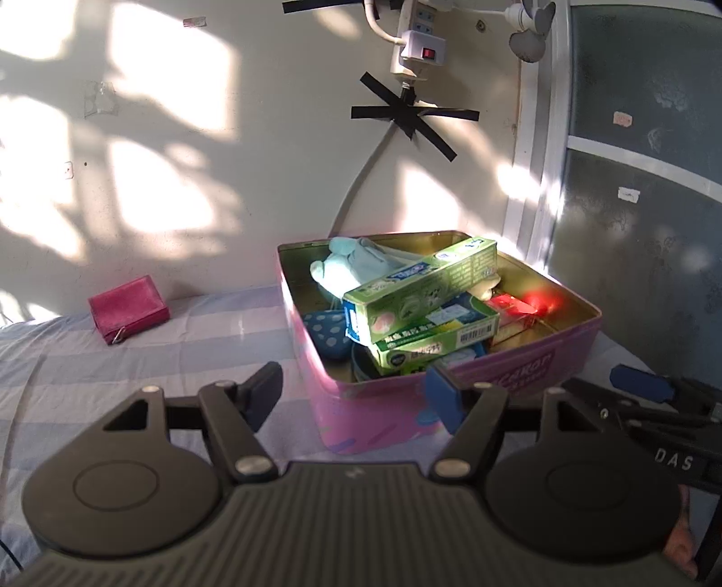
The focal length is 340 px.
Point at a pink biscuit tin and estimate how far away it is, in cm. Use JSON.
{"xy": [362, 416], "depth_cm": 19.2}
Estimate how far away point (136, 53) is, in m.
0.248
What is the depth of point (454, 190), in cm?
49.3
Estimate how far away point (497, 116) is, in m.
0.457
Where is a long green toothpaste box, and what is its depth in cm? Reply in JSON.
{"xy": [384, 304], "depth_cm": 24.9}
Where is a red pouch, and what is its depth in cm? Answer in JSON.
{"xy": [126, 310], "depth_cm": 32.0}
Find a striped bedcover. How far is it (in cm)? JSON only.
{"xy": [239, 335], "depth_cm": 33.4}
